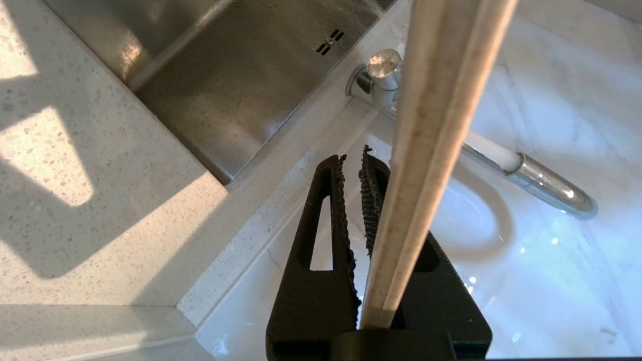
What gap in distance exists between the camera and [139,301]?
14.68 inches

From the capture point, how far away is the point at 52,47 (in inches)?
6.31

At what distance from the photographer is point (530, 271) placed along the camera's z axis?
1.530ft

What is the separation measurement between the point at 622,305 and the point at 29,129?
636mm

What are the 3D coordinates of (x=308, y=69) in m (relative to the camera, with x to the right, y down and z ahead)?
(-0.017, -0.153, 0.471)

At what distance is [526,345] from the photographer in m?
0.437

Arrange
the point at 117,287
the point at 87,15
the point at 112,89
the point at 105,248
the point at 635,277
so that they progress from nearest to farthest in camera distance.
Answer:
the point at 112,89 → the point at 105,248 → the point at 117,287 → the point at 87,15 → the point at 635,277

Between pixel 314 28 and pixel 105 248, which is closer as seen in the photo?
pixel 105 248

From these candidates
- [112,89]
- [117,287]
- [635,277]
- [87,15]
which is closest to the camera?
[112,89]

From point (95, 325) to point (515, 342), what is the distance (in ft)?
1.569

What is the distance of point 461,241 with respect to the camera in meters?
0.488

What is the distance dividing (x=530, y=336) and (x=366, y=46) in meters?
0.452

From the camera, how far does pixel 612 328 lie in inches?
17.09

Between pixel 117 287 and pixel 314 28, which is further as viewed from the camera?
pixel 314 28

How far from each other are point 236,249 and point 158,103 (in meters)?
0.225

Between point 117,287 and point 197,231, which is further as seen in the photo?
point 197,231

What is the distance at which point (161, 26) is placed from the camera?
0.441 m

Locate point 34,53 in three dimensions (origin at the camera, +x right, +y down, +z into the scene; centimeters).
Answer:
(-13.2, -5.9, 15.6)

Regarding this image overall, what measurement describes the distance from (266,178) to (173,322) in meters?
0.216

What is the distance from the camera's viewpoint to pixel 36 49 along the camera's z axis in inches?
6.12

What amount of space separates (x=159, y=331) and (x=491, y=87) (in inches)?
23.46

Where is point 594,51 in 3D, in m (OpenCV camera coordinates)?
(0.474, -0.223, 0.583)

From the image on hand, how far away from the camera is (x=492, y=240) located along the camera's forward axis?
48.4cm
